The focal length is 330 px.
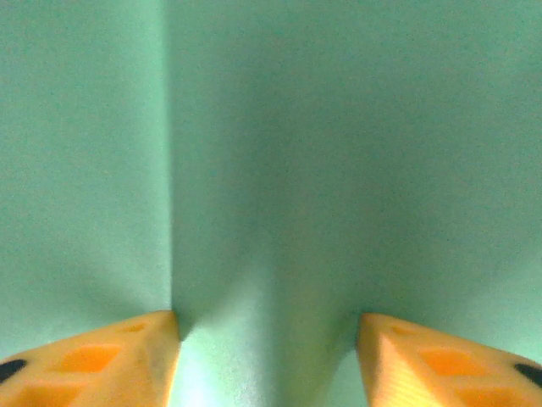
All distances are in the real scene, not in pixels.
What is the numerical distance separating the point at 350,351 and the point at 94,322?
72mm

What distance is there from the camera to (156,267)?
0.086m

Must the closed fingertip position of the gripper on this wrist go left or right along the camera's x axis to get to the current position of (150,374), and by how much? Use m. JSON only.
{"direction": "left", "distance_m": 0.025}

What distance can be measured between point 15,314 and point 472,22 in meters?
0.132

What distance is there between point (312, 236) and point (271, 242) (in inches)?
0.41

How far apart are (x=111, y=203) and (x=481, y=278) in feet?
0.313

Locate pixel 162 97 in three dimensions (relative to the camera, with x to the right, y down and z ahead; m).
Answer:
(-0.022, -0.024, 0.072)

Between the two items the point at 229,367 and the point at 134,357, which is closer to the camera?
the point at 134,357

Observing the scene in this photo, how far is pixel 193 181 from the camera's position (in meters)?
0.078

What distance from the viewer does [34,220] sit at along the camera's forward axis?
8.2 centimetres

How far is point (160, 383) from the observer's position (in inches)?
2.95

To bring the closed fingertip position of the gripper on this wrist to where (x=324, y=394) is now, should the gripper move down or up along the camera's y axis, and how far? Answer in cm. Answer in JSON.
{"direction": "down", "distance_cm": 2.3}

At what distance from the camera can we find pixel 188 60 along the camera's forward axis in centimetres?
6.9

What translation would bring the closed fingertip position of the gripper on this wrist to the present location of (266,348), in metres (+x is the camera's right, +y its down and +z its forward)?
(-0.001, 0.006, 0.001)

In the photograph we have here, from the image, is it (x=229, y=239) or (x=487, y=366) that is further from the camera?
(x=229, y=239)

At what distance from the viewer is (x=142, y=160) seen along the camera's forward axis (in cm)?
7.7

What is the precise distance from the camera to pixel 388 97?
71mm

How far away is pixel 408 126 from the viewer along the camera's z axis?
0.240 ft

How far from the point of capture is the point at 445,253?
83 mm

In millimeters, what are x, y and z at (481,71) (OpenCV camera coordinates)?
(45, -28, 69)

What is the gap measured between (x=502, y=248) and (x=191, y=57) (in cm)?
8.7

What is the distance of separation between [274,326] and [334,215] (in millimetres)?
35

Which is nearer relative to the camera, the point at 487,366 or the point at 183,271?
the point at 487,366

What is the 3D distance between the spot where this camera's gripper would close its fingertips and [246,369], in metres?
0.015

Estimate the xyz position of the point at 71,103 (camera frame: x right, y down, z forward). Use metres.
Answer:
(-0.043, -0.023, 0.073)
